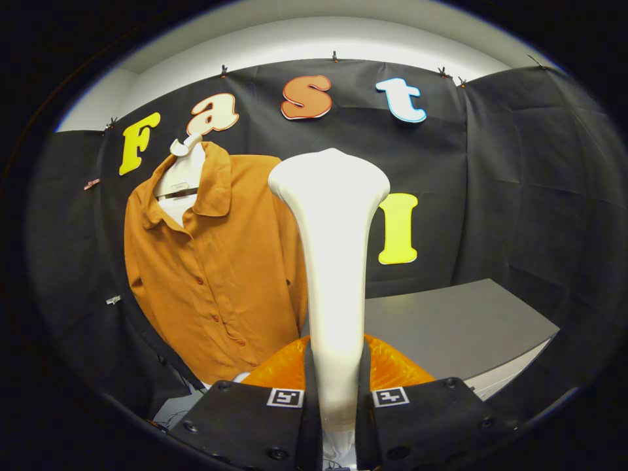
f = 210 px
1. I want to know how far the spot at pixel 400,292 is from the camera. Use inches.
33.1 inches, roughly.
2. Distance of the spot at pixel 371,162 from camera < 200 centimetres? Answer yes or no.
Yes
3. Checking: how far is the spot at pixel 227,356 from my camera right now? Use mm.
It's roughly 383 millimetres from the lens.
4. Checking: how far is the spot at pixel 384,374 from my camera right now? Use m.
Its depth is about 0.078 metres.
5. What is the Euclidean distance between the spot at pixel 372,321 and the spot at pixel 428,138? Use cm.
Roughly 79.0 centimetres in a straight line.
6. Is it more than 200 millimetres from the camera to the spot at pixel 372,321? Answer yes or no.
Yes
